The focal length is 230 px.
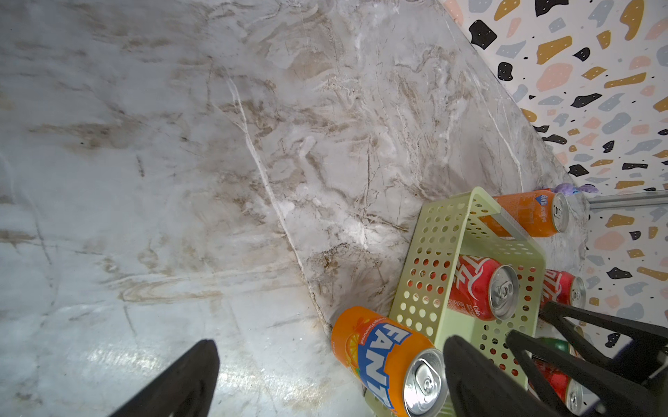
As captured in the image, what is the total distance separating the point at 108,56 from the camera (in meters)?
0.193

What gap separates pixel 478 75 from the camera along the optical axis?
452 millimetres

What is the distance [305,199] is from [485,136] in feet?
1.317

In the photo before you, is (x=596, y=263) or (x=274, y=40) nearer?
(x=274, y=40)

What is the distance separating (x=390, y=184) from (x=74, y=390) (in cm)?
36.0

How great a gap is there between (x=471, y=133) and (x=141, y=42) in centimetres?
48.3

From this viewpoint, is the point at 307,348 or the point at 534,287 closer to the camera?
the point at 307,348

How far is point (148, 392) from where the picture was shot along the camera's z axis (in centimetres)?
6.7

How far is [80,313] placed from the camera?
0.588 ft

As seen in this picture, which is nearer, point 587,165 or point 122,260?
point 122,260

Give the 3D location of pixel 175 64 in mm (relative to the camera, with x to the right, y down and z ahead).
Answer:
(-142, -131, 216)

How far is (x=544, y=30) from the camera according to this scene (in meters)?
0.422

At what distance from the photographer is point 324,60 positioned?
290 millimetres

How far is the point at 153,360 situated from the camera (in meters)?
0.199

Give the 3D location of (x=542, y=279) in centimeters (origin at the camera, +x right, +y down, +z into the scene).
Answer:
(32.7, 8.9, 36.2)

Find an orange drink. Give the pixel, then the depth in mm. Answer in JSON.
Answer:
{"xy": [380, 353], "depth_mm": 204}

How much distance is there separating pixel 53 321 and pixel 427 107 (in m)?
0.478

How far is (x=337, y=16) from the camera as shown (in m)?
0.303
